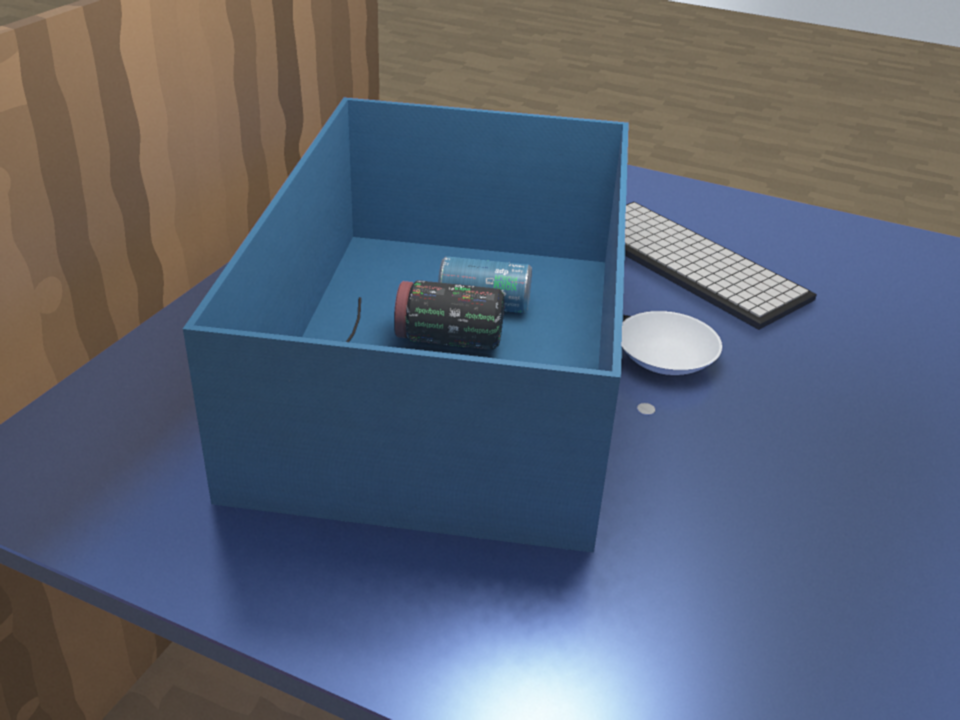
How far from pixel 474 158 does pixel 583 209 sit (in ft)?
0.571

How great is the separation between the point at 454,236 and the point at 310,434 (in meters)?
0.602

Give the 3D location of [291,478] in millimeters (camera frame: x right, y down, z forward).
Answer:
(-190, 119, 992)

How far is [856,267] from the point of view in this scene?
1498mm

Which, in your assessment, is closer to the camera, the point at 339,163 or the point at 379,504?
the point at 379,504

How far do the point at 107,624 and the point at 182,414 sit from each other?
25.06 inches

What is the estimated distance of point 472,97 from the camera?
161.08 inches

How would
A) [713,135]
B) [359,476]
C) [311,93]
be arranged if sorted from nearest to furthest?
[359,476], [311,93], [713,135]

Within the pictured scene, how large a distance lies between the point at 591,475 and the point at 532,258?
60.0 centimetres

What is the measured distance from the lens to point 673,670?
88.1 centimetres

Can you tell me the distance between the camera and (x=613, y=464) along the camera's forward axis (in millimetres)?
1106

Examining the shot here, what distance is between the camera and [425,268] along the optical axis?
143.9 centimetres

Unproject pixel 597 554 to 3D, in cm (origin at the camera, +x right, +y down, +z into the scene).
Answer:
(11.8, 19.6, 99.3)

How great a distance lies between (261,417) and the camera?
0.951m

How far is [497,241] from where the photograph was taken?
147.9 cm

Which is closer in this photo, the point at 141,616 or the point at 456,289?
the point at 141,616

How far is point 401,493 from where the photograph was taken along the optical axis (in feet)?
3.227
